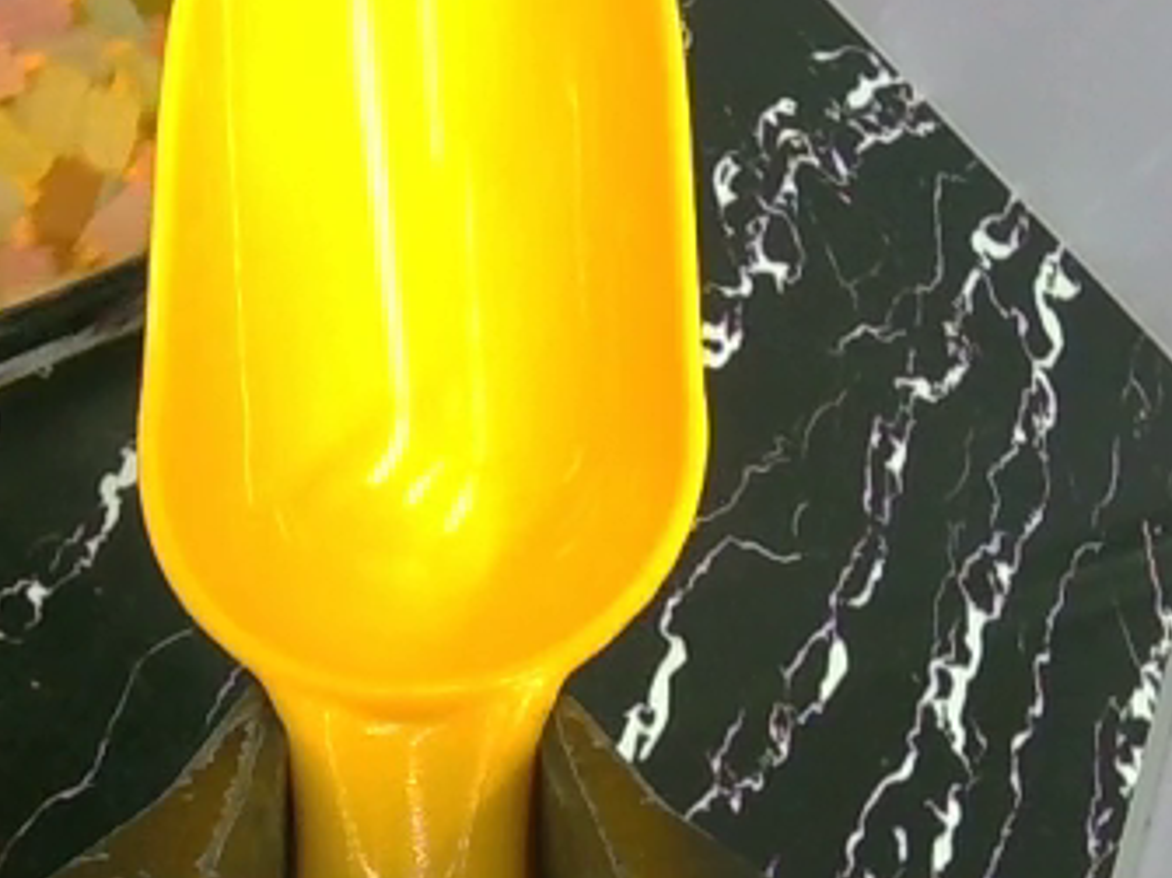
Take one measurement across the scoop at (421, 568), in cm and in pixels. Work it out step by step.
Physical span: about 4.8 cm
Edges: (166, 568), (666, 568)
Span in the image = 666 - 166 = 500 px
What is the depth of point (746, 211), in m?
0.54
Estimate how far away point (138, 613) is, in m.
0.37
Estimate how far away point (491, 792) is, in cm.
12.4
